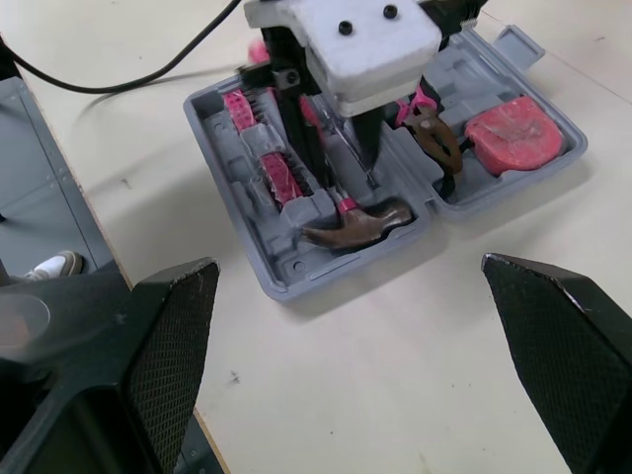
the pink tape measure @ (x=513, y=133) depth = 27 centimeters
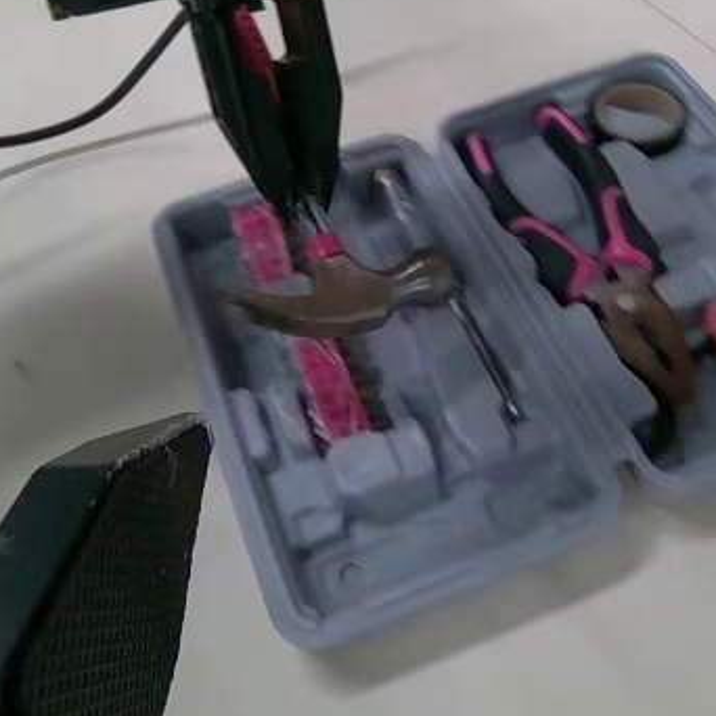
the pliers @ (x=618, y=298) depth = 31 centimeters
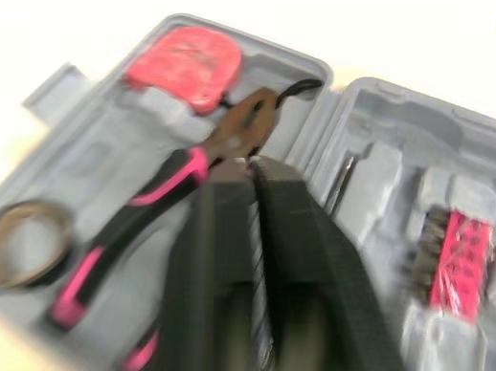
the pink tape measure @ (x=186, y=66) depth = 23 centimeters
